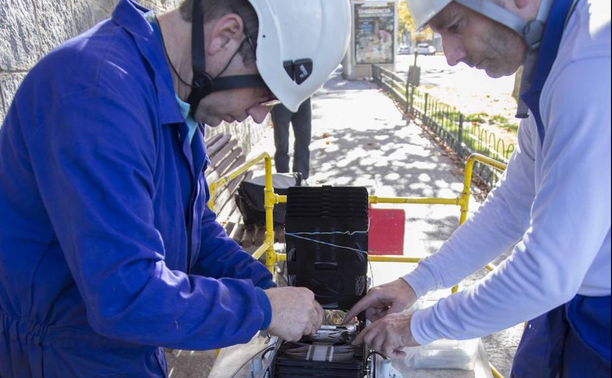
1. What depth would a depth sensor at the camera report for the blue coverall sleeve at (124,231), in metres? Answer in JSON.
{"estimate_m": 1.40}
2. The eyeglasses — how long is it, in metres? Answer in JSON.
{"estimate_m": 0.17}
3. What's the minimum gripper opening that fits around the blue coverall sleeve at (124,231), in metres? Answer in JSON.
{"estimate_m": 0.17}
